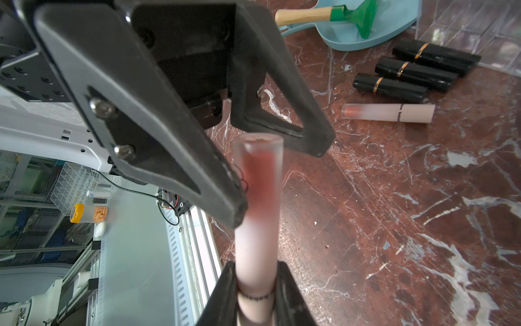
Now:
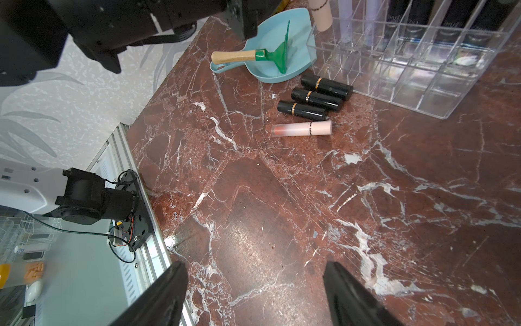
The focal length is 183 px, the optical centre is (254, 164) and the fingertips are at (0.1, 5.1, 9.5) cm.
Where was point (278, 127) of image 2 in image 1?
[351, 107]
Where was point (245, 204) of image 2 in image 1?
[297, 193]
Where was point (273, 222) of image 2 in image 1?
[330, 219]
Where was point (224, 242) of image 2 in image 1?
[269, 228]
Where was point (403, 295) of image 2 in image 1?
out of view
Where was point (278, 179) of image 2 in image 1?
[342, 170]
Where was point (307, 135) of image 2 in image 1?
[391, 120]
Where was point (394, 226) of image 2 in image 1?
[519, 263]
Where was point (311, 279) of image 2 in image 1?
[373, 296]
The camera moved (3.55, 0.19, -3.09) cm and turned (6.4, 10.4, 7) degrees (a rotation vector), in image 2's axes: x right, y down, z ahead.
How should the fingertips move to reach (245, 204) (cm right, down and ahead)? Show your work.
Match in image 1: (297, 193)
Lens distortion: small
With the camera's turn undone = (297, 193) rotated by (-6.4, -10.4, -7) degrees = (268, 210)
Shift in x = 268 - 245 = 23 px
Pixels from centre = 268 - 254 = 14 px
Depth = (focal length · move right - pixels from centre · move ahead) / shift = (183 · 3.55 - 14 · (-3.09)) / 23 = (649.65 - (-43.26)) / 23 = 692.91 / 23 = 30.1 cm
Right of the camera ≈ -1.5 cm
Down from the camera ≈ 6.2 cm
From the fingertips = (right, down, depth) - fingertips = (-1.5, 6.2, 30.1) - (0.1, 5.1, 9.5) = (-1.6, 1.1, 20.6) cm
Between the fingers? no
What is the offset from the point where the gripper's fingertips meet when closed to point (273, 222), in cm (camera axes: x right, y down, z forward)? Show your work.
Match in image 1: (330, 219)
Lens distortion: small
With the camera's turn undone = (330, 219) rotated by (-6.4, -10.4, -7) degrees = (303, 230)
Shift in x = 303 - 273 = 30 px
Pixels from centre = 303 - 254 = 49 px
Depth = (focal length · move right - pixels from centre · move ahead) / shift = (183 · 3.55 - 49 · (-3.09)) / 30 = (649.65 - (-151.41)) / 30 = 801.06 / 30 = 26.7 cm
Right of the camera ≈ 2.8 cm
Down from the camera ≈ 7.9 cm
From the fingertips = (right, down, depth) - fingertips = (2.8, 7.9, 26.7) - (0.1, 5.1, 9.5) = (2.7, 2.8, 17.2) cm
Between the fingers? no
